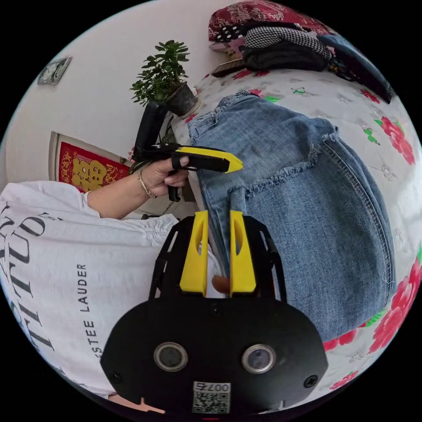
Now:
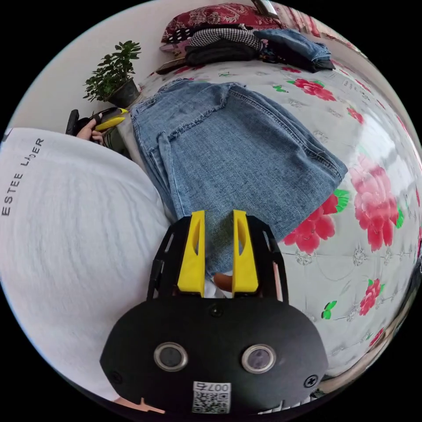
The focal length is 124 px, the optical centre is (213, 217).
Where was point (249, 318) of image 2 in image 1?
on the gripper
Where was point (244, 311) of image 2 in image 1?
on the gripper
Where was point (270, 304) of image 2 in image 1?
on the gripper
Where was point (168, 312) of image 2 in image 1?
on the gripper
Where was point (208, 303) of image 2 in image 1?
on the gripper
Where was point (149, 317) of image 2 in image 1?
on the gripper
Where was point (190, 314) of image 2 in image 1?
on the gripper
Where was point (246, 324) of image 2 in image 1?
on the gripper
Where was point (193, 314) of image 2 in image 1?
on the gripper
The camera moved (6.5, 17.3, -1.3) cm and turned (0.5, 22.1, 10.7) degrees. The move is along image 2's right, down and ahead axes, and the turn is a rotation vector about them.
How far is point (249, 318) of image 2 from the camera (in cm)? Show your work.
Same point in image 1: it moves with the camera, so can't triangulate
Depth by eye ≈ 4.1 cm
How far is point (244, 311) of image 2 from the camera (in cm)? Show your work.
Same point in image 1: it moves with the camera, so can't triangulate
Depth by eye ≈ 4.4 cm
